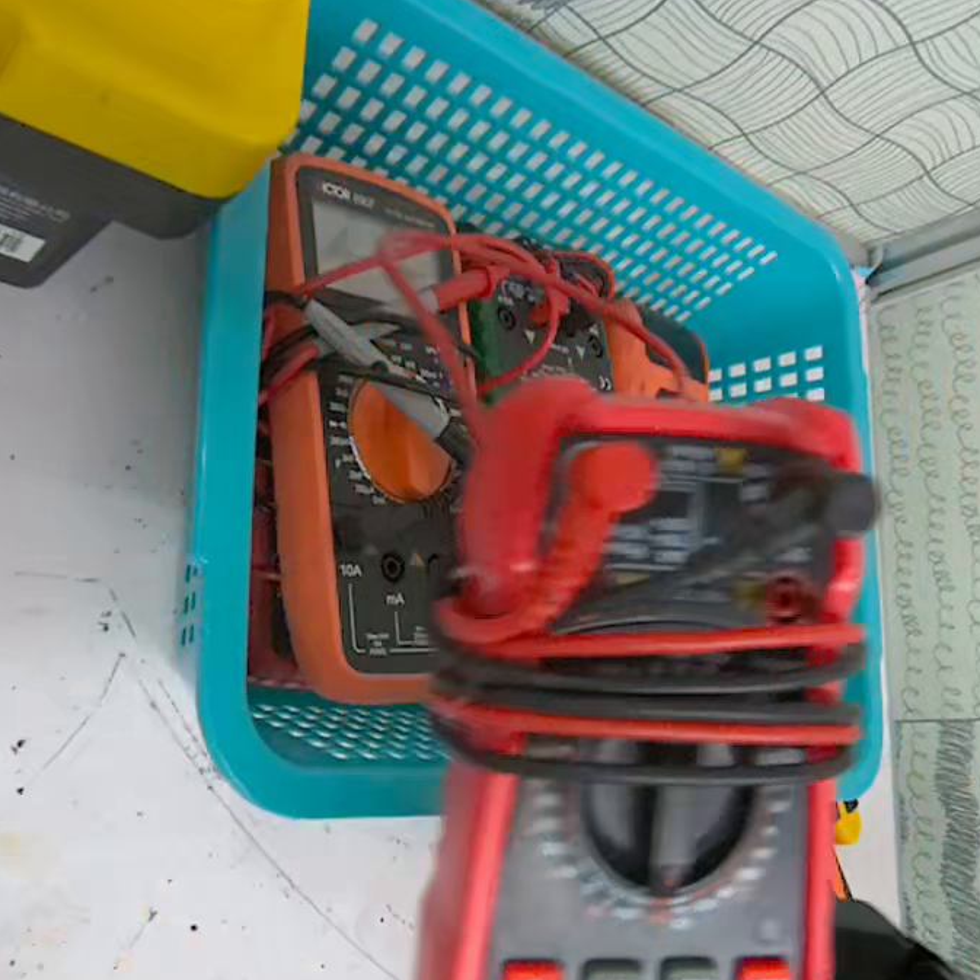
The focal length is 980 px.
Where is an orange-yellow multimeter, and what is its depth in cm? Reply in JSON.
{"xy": [356, 379], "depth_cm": 32.2}
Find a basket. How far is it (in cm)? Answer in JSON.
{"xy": [433, 99], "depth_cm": 37.3}
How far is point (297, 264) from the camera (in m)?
0.32
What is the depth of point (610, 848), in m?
0.19
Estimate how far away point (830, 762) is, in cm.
18.2
